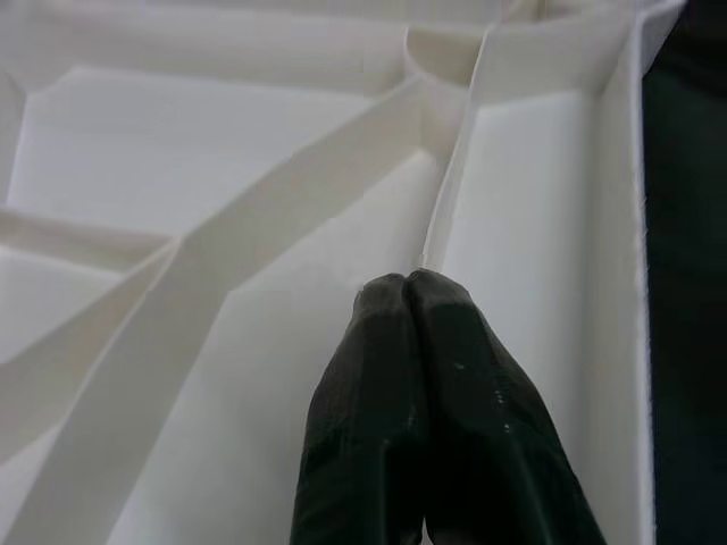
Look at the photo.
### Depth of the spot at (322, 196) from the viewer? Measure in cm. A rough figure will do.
around 15 centimetres

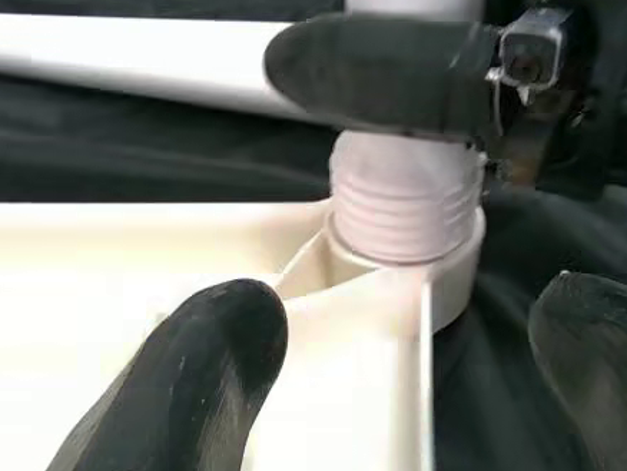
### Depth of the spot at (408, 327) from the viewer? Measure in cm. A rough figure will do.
around 17 centimetres

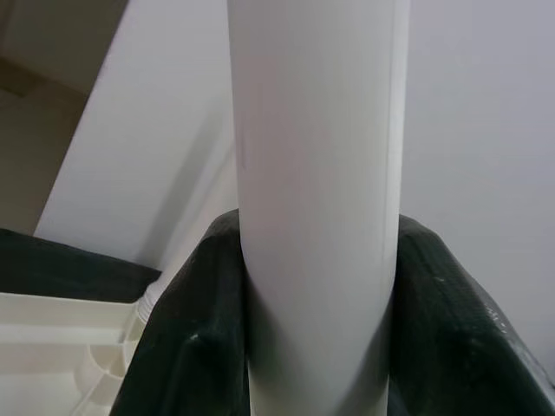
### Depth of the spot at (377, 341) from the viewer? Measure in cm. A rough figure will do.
around 7 centimetres

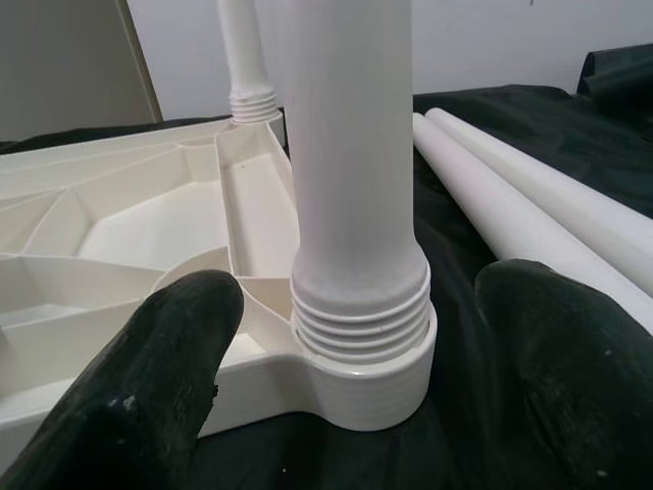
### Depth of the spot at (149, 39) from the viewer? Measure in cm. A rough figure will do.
around 47 centimetres

